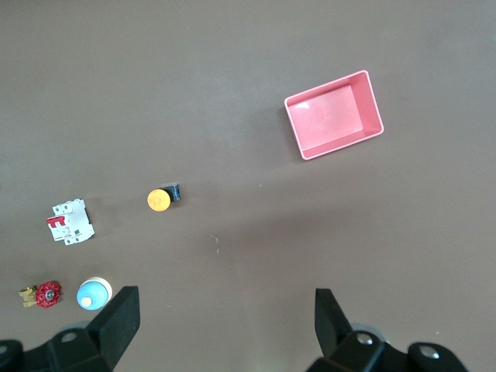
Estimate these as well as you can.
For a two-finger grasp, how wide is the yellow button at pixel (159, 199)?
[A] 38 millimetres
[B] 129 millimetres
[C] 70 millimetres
[A] 38 millimetres
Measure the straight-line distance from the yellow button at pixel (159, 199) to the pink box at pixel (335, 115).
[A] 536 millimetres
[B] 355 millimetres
[B] 355 millimetres
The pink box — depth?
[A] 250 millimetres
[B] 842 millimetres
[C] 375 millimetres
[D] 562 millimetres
[D] 562 millimetres
